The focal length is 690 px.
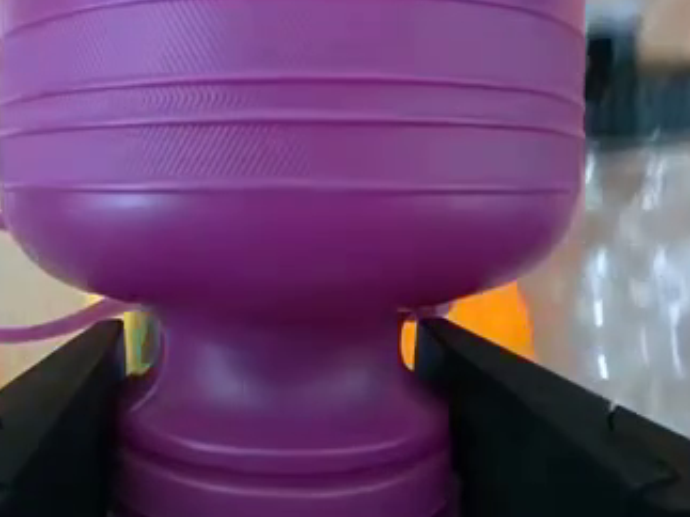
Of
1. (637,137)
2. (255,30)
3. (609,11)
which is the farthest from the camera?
(609,11)

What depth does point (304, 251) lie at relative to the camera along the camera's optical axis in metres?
0.073

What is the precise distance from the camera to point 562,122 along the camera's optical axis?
3.46 inches

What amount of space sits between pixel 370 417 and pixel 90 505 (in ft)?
0.115

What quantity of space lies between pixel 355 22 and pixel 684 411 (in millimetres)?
305

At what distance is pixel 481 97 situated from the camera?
7.8cm

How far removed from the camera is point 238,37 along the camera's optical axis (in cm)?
6.9

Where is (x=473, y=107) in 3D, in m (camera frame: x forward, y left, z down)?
(0.077, -0.013, -0.016)

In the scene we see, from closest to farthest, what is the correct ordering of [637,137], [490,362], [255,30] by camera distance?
[255,30] → [490,362] → [637,137]

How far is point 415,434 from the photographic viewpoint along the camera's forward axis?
87mm

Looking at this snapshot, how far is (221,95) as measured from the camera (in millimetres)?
70

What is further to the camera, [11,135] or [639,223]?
[639,223]

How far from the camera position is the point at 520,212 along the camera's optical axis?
83 mm

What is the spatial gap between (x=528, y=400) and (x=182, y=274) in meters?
0.041

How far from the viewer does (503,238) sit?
0.269 ft

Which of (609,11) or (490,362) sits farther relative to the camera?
(609,11)

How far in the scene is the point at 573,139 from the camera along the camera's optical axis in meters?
0.091

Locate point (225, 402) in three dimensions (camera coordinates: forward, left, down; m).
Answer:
(0.083, 0.014, 0.017)

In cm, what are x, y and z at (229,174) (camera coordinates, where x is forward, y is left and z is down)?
(7.0, 1.2, -0.9)

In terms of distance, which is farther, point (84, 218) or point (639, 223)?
point (639, 223)

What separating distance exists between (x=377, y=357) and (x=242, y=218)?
27 millimetres
